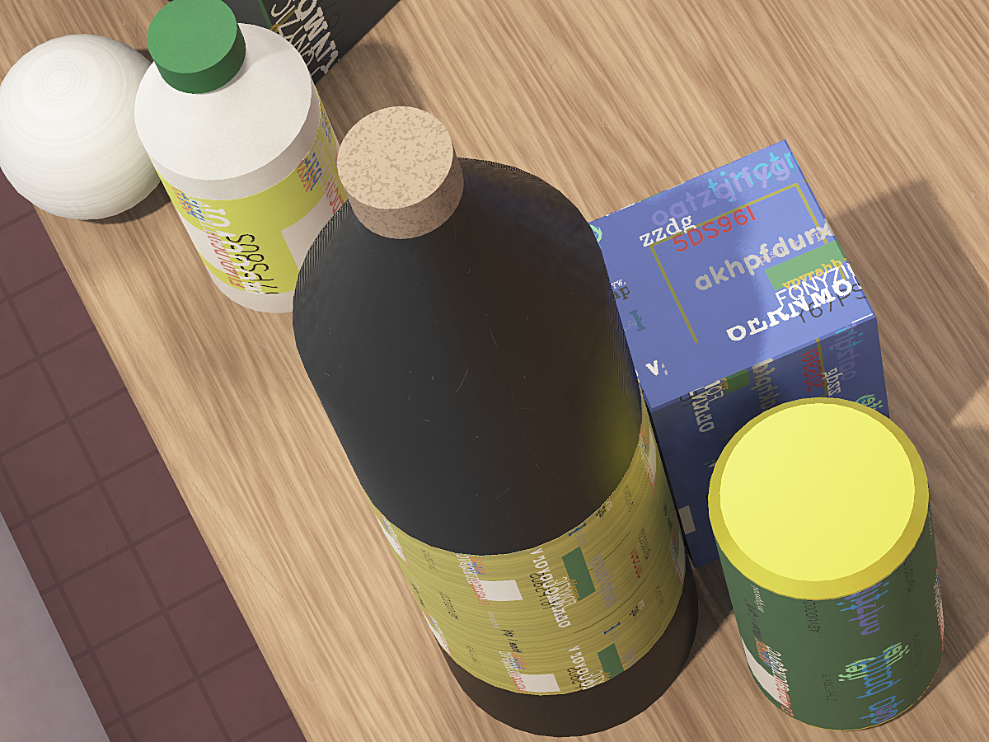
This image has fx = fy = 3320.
Relative to the camera, the can at x=830, y=561 sits at a depth of 980 mm.
From where the picture was taken, the ball at x=76, y=128 is about 1163 mm away.
In this image, the depth of the box at x=734, y=315 is roughly 1018 mm.
In this image, the depth of pixel x=233, y=266 is roughly 1160 mm.
The image puts the bottle at x=238, y=147 at a depth of 1096 mm.
